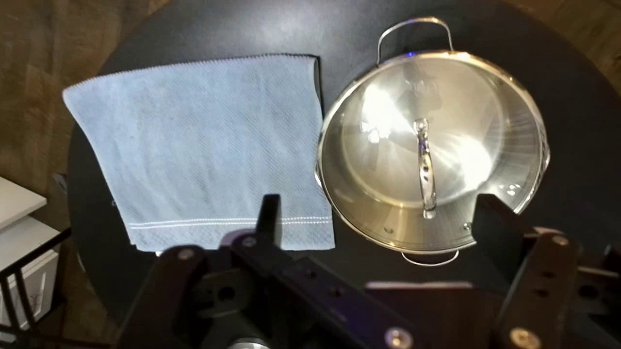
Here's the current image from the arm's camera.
- Which is closer: the spot at column 70, row 265, the spot at column 581, row 194? Tell me briefly.
- I'd say the spot at column 581, row 194.
- Find the distance between the arched shiny handle at column 425, row 167 and the camera. Measure in mm. Tell me briefly.
- I'd estimate 359 mm.
- How much extra distance from the camera does the spot at column 97, row 108 have compared with the spot at column 279, row 333? Measure in mm. Tell me briefly.
- Depth difference is 509 mm.
